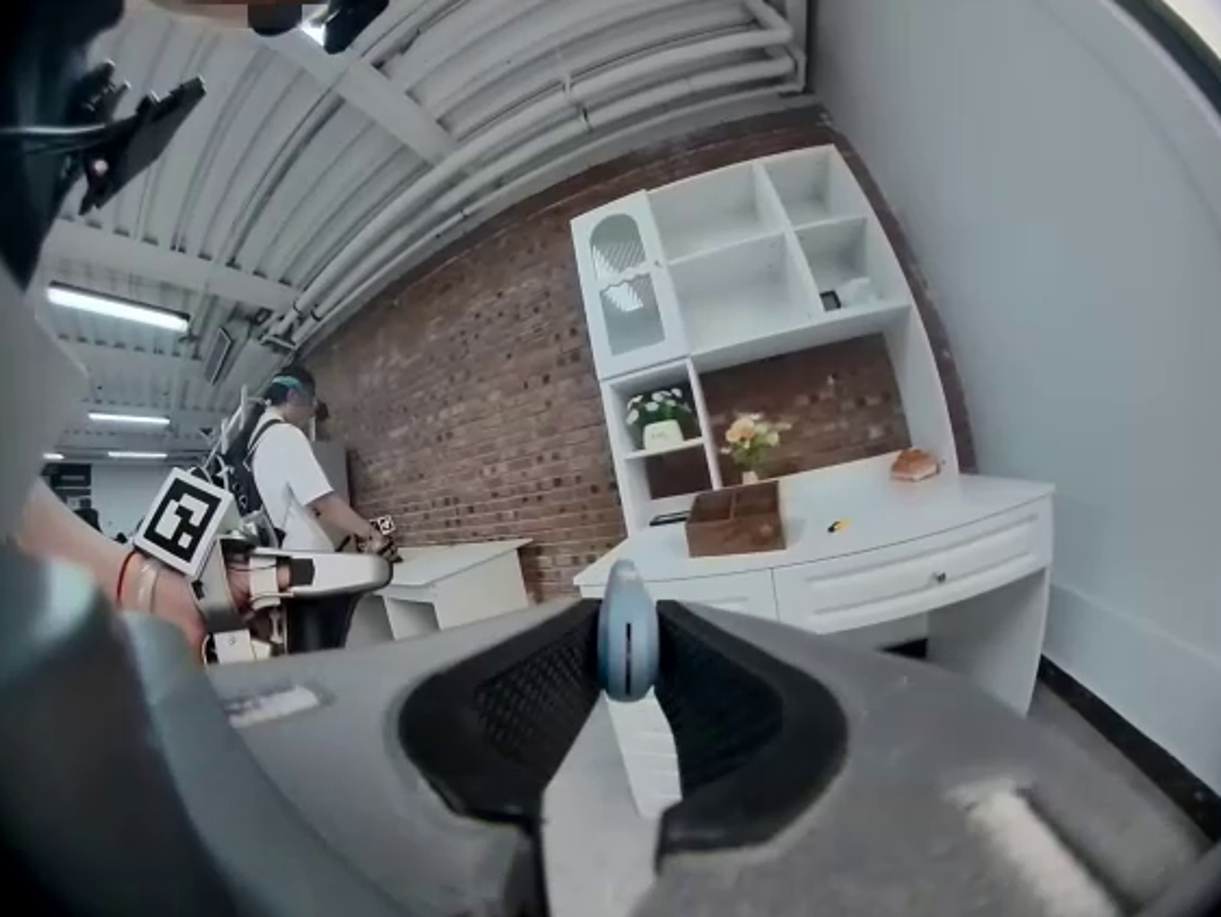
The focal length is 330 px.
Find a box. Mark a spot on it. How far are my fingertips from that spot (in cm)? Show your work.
Where the fingertips would meet: at (607, 585), depth ≈ 10.7 cm
Box: at (735, 518), depth ≈ 60.9 cm
Ahead = object depth - fingertip depth = 60.9 - 10.7 = 50.2 cm
Right of the fingertips ≈ 21.7 cm
Down from the fingertips ≈ 11.6 cm
Distance = √(ahead² + right² + down²) = √(50.2² + 21.7² + 11.6²) = 55.9 cm
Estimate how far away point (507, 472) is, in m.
1.517
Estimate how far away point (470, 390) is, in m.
1.614
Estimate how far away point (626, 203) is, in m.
1.043
